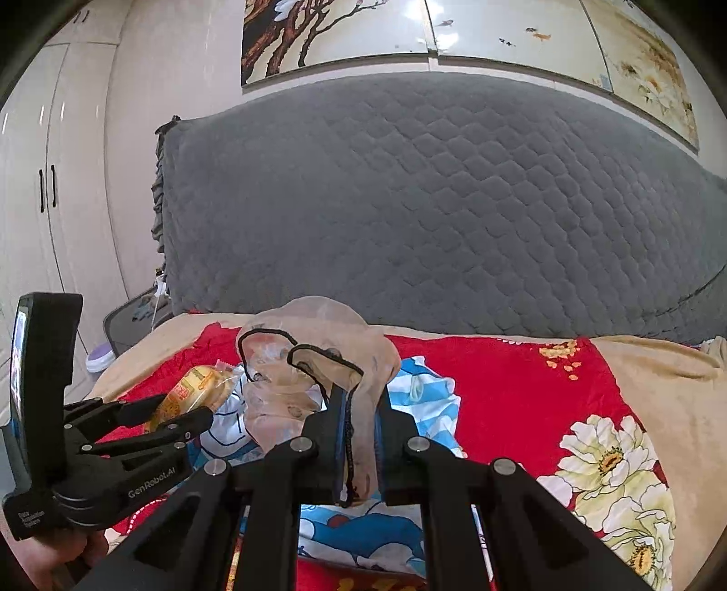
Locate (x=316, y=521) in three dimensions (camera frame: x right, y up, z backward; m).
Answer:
(-0.045, -0.202, -0.219)

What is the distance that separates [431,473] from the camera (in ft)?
0.20

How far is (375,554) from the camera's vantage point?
0.18 metres

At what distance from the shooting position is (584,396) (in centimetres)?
29.0

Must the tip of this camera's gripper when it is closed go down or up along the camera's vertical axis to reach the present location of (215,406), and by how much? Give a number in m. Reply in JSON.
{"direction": "down", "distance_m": 0.034}

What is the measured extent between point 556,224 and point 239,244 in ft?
2.38

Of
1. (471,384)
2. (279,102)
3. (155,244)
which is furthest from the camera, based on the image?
(155,244)

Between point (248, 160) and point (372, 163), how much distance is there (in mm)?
305

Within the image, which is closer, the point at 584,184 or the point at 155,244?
the point at 584,184

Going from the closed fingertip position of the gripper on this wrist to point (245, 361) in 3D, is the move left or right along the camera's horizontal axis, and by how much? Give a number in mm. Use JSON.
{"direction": "left", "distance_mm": 67}

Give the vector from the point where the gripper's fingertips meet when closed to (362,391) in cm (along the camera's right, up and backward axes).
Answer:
(-0.1, 0.8, 2.4)

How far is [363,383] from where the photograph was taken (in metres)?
0.11

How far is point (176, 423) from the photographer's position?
144 millimetres

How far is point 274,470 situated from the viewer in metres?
0.06

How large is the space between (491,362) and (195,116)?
1232 millimetres

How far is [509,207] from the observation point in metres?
0.47

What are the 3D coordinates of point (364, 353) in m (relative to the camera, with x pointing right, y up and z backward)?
(0.001, -0.015, -0.115)

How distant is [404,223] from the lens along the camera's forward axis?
0.53 m

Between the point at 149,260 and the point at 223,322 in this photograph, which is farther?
the point at 149,260

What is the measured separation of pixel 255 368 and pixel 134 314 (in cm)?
103.8

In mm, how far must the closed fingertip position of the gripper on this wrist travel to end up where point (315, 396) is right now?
26

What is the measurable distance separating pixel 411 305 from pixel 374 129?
1.260 feet

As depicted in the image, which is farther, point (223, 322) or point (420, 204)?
point (223, 322)

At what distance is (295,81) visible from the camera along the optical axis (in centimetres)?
61.6

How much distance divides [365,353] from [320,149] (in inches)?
22.05

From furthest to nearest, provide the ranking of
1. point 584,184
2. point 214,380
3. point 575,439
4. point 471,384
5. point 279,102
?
1. point 279,102
2. point 584,184
3. point 471,384
4. point 575,439
5. point 214,380

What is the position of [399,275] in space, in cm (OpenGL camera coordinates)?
(7.7, 8.6, -56.8)
